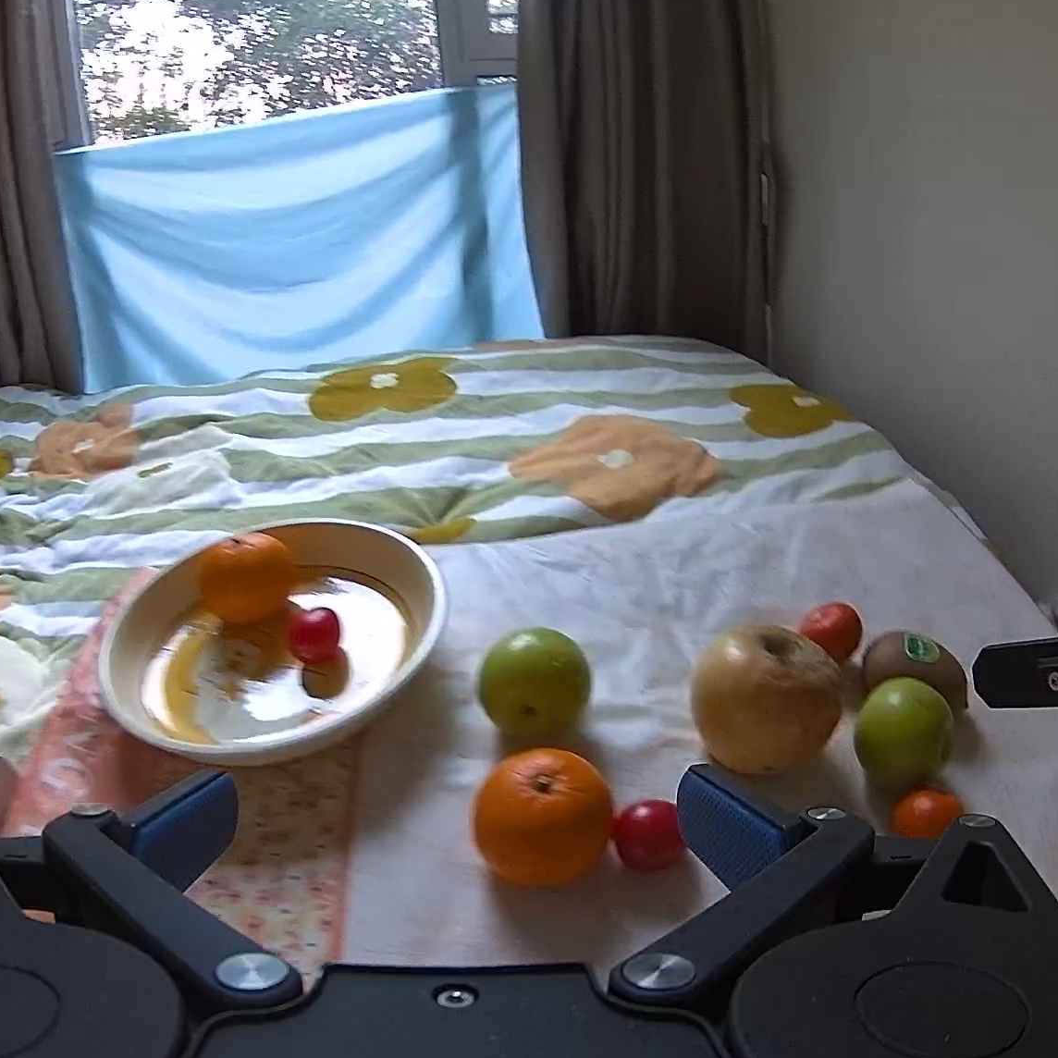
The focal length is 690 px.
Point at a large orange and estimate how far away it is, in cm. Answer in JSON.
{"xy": [544, 811], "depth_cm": 25.4}
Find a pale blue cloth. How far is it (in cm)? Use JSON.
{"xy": [359, 230], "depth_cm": 142.5}
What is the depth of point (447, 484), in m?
0.93
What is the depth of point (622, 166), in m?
1.24
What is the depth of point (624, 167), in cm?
124.0
